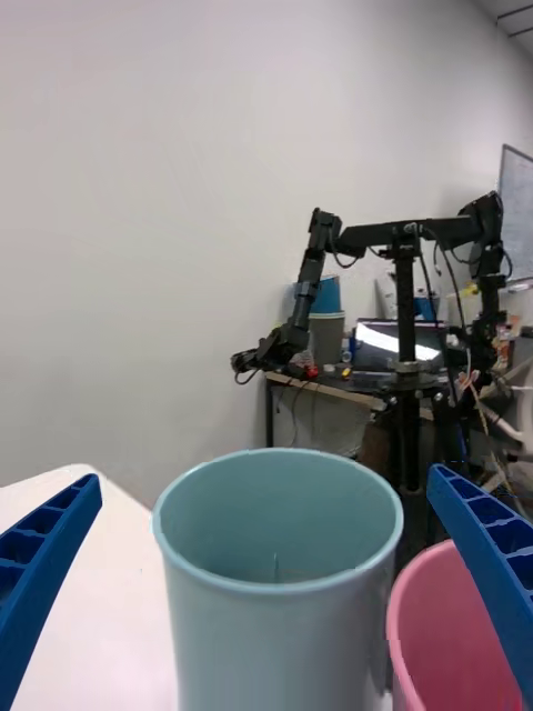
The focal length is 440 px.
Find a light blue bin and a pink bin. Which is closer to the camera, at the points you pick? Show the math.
Light blue bin: pixel (263, 553), depth ≈ 38.0 cm
Pink bin: pixel (439, 636), depth ≈ 24.9 cm
Depths: 24.9 < 38.0
Closer to the camera: pink bin
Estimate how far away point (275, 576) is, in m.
0.385
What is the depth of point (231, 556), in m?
0.372
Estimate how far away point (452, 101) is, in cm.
277.6
